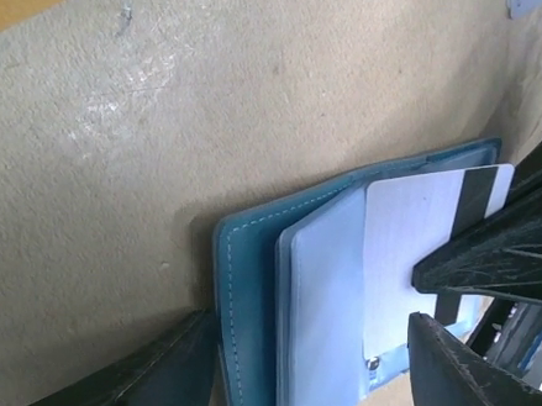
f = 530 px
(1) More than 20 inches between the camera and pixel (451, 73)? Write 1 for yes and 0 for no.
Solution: 0
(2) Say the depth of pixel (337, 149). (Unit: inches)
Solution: Roughly 6.9 inches.
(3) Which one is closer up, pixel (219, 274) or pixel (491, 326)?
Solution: Pixel (219, 274).
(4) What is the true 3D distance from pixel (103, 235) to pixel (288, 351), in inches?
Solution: Roughly 2.5 inches.
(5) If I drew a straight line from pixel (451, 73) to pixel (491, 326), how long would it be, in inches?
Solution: Roughly 6.7 inches.
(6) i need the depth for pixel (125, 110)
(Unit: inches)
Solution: Roughly 5.0 inches.
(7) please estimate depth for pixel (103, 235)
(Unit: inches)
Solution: Roughly 5.2 inches.
